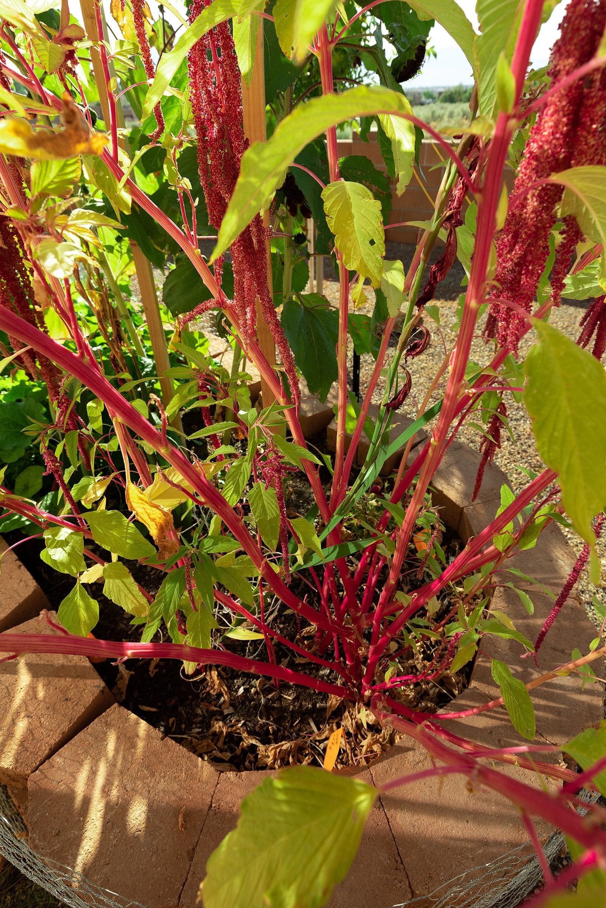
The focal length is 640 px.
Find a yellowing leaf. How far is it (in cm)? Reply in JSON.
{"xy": [356, 227], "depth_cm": 66.8}
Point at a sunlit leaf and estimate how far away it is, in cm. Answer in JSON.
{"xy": [294, 143], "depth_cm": 41.9}
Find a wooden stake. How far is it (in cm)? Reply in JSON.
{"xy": [258, 134], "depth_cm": 90.3}
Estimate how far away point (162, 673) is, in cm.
118.0
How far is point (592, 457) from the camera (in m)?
0.45
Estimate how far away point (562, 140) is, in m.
0.46
